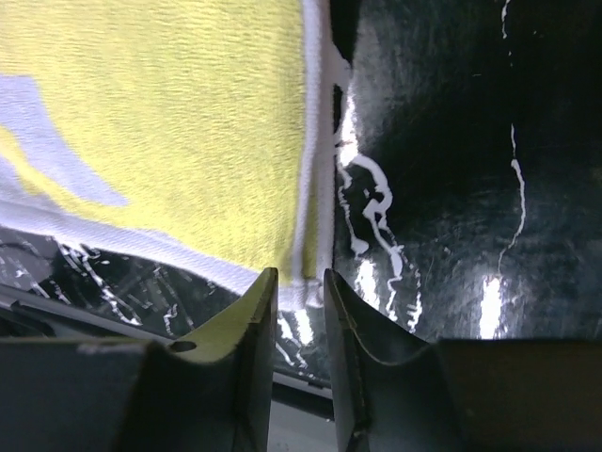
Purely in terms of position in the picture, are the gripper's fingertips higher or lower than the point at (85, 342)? higher
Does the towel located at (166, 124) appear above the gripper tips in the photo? yes
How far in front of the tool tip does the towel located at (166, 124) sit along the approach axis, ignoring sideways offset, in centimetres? 4.4
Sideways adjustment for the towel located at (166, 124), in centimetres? left by 5.3
